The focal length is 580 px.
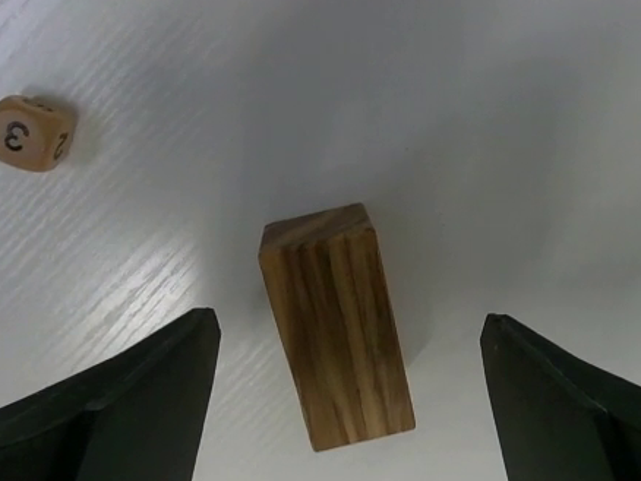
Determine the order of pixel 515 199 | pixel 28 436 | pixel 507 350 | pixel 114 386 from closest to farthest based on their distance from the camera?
pixel 28 436 < pixel 114 386 < pixel 507 350 < pixel 515 199

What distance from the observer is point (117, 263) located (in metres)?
0.170

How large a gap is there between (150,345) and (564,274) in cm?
12.4

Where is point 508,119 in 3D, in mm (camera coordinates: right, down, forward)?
(53, -35, 161)

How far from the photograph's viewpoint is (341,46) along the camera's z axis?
0.154 metres

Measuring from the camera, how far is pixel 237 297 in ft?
0.572

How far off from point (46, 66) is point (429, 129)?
0.339ft

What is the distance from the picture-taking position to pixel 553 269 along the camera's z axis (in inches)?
6.87

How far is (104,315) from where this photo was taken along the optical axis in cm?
17.5

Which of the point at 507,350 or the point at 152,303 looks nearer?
the point at 507,350

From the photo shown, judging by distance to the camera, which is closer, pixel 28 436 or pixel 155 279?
pixel 28 436

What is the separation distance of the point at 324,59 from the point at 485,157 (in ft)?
0.175

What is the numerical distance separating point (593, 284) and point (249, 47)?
125 mm

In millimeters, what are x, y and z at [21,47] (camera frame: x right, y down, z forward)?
(-77, -50, 153)

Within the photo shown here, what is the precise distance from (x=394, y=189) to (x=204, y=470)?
0.112m

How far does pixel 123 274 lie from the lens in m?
0.171

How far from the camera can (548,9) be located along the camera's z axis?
0.152 metres

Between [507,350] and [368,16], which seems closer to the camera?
[507,350]

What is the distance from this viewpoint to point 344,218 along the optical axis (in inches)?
6.12

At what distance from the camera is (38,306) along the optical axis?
173 millimetres

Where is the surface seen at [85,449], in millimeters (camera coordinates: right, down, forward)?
(-33, 30, 83)

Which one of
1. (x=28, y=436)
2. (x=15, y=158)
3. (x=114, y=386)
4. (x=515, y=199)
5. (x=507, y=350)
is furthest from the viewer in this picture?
(x=515, y=199)
